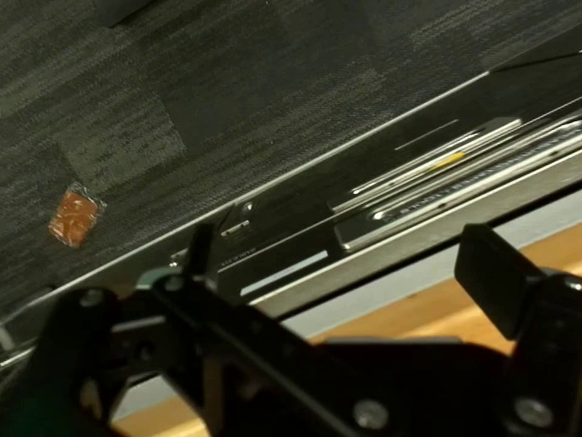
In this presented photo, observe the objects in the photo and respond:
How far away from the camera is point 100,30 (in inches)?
41.18

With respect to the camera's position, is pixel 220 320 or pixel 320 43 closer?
pixel 220 320

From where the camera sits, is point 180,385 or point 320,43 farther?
point 320,43

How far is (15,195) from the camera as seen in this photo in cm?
112.6

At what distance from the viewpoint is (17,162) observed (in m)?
1.109

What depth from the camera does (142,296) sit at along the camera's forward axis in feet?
0.370

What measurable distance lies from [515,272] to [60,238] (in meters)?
1.223

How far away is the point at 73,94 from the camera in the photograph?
1075mm

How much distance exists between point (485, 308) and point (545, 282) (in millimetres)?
27

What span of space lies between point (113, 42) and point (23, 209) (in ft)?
1.625

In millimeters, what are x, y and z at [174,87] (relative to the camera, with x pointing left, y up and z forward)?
(286, 320, 1073)

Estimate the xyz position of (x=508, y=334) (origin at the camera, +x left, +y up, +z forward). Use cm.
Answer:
(-6.4, -3.5, 13.8)

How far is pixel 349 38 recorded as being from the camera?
3.447 feet

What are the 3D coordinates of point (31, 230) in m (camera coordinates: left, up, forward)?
(0.695, -0.032, 1.144)

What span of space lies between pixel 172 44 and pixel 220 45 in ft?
0.381

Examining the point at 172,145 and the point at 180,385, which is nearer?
the point at 180,385

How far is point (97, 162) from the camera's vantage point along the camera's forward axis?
3.639 feet

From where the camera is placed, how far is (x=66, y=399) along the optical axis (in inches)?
2.92

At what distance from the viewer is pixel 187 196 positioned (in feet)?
3.691

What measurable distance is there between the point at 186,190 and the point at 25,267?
500mm

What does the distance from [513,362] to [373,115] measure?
1049 mm
